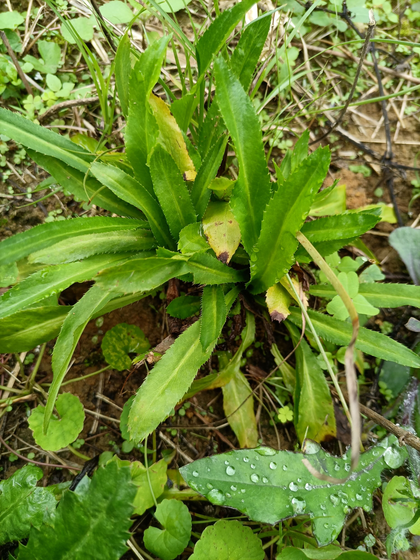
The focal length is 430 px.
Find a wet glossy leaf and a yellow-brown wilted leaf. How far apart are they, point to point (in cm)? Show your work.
Wet glossy leaf: pixel (289, 485), depth ≈ 26.7 cm
Yellow-brown wilted leaf: pixel (172, 137), depth ≈ 28.2 cm
Offset across the image ≈ 23.2 cm
Depth offset = 28.2 − 26.7 = 1.5 cm
Straight-line distance = √(offset across the image² + depth offset²) = √(23.2² + 1.5²) = 23.2 cm
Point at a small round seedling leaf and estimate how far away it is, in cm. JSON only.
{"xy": [58, 424], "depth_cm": 29.8}
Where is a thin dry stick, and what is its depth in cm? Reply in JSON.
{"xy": [357, 73], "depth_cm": 26.8}
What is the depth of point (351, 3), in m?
0.42
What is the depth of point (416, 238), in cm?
36.1
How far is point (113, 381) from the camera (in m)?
0.33
